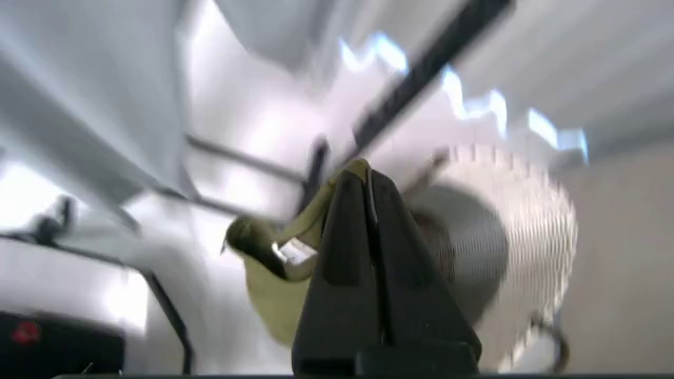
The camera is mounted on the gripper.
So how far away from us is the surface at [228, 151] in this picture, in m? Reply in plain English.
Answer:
The surface at [228, 151] lies at roughly 0.893m from the camera.
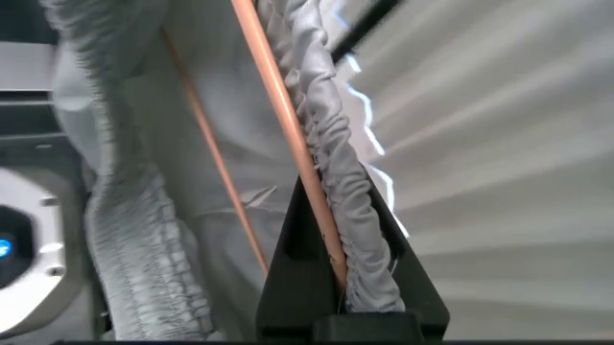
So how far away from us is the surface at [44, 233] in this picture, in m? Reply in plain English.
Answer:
The surface at [44, 233] lies at roughly 0.262m from the camera.
